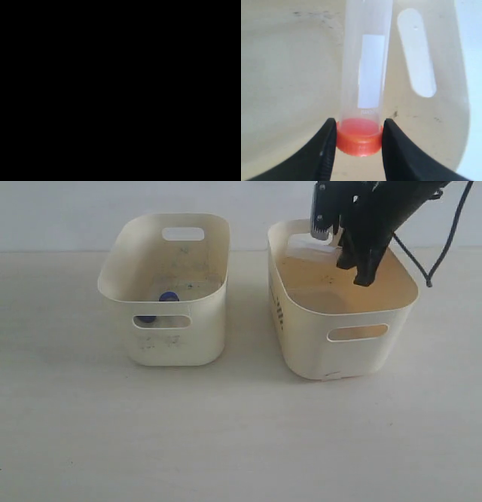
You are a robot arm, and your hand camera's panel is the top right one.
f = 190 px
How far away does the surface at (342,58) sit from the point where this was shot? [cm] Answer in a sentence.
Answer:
In this image, the depth of the surface at (342,58) is roughly 22.5 centimetres.
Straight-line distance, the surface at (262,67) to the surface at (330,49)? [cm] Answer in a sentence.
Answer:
In the real scene, the surface at (262,67) and the surface at (330,49) are separated by 7.4 centimetres, point to point.
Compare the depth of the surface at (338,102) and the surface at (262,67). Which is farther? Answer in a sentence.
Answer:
From the camera's viewpoint, the farther of the surface at (338,102) and the surface at (262,67) is the surface at (338,102).
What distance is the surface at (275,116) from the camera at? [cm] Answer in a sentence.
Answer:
The range from the camera to the surface at (275,116) is 19.9 centimetres.
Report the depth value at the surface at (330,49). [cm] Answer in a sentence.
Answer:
The scene depth at the surface at (330,49) is 22.0 centimetres.
